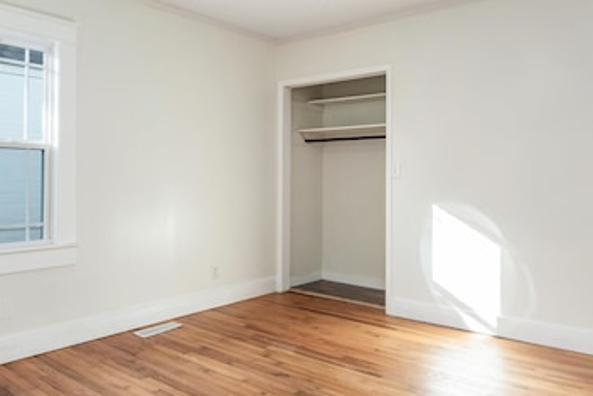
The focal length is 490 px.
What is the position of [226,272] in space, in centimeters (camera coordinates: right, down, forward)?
(-66, 71, 489)

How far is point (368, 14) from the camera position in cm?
431

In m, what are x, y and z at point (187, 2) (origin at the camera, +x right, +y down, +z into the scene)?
(-0.91, -1.66, 4.15)

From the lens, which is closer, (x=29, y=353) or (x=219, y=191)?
(x=29, y=353)

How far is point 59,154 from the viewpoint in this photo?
12.0ft

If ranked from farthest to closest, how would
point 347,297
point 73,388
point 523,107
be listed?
point 347,297 > point 523,107 > point 73,388

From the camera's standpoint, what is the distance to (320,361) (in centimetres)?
336

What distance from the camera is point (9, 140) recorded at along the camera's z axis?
345 centimetres

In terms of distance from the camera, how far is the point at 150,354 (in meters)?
3.55

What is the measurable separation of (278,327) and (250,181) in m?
1.62

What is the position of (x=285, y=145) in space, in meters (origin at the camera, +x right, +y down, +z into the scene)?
(-0.10, -0.57, 5.28)

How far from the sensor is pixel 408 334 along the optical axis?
153 inches

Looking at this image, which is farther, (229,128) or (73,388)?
(229,128)

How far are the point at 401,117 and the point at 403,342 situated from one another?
1.90m

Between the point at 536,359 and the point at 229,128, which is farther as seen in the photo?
the point at 229,128

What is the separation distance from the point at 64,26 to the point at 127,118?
0.79m

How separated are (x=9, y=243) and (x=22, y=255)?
119 mm

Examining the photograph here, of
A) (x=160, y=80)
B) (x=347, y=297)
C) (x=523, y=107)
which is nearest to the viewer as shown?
(x=523, y=107)

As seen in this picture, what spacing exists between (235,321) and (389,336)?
1.32 m

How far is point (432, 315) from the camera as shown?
13.7 feet

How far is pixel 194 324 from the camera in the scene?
4.22 meters

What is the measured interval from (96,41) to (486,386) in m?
3.64

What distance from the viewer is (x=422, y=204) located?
4.20 meters
